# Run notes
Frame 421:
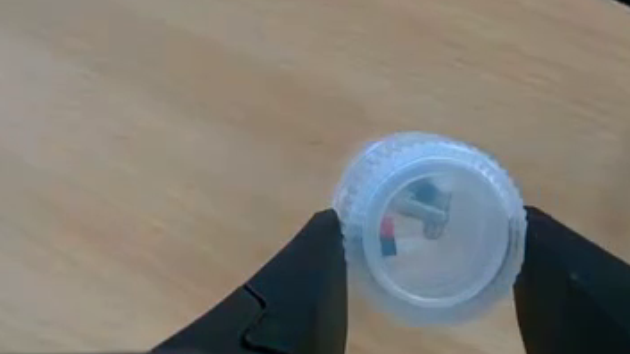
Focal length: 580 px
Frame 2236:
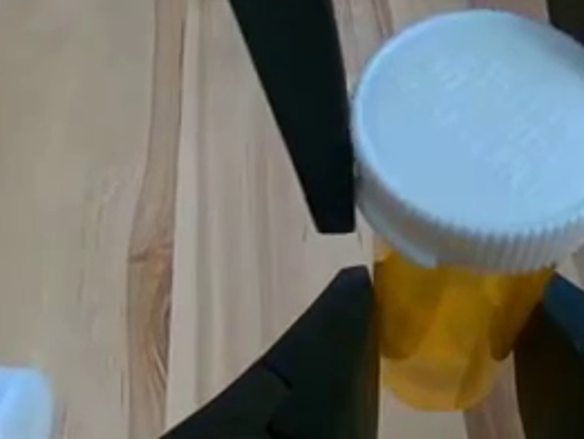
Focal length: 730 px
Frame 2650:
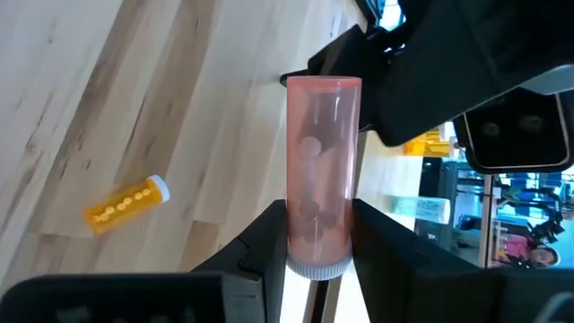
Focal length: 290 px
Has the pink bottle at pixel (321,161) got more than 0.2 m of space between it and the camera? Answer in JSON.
{"result": false}

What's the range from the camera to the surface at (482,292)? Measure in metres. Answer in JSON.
{"result_m": 0.041}

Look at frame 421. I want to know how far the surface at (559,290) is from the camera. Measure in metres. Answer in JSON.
{"result_m": 0.078}

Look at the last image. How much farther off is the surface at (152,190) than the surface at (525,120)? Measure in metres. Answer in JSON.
{"result_m": 0.135}

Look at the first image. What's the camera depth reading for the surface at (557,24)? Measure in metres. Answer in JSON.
{"result_m": 0.171}

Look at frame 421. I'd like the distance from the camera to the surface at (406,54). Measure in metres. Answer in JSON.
{"result_m": 0.174}

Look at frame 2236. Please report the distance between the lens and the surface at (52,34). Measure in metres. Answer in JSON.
{"result_m": 0.328}

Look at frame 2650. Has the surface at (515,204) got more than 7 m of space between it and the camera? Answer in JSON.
{"result": false}

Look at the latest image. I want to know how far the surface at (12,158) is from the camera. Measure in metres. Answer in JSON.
{"result_m": 0.200}

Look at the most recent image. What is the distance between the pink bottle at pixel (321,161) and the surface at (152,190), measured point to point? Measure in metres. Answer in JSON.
{"result_m": 0.215}

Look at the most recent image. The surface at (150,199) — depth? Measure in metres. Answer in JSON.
{"result_m": 0.262}

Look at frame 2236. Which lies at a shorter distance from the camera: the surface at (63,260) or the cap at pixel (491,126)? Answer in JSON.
{"result": "cap at pixel (491,126)"}

